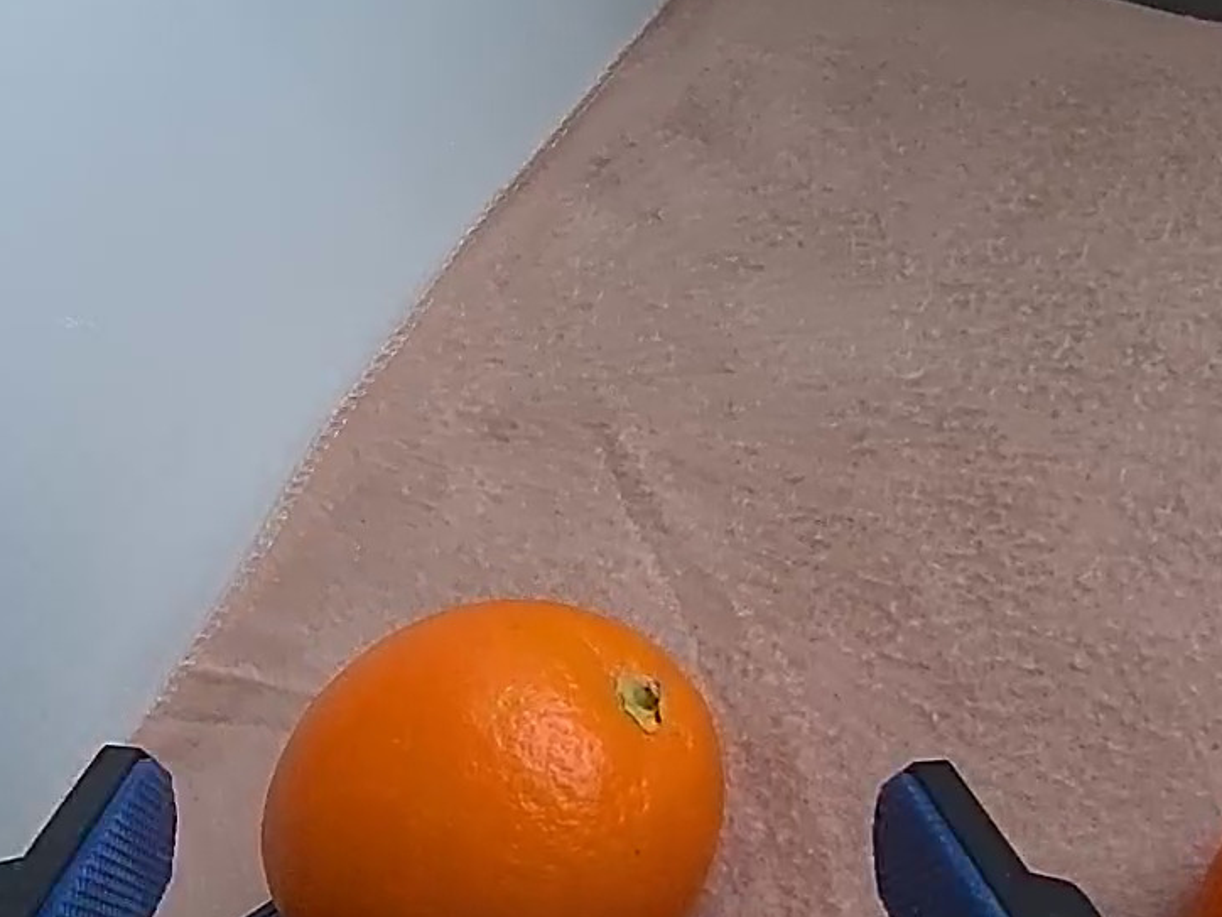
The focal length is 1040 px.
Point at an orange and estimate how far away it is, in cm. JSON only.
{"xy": [492, 811], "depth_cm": 12.8}
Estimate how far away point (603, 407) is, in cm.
21.6
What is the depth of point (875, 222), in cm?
19.5
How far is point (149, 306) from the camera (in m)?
0.213
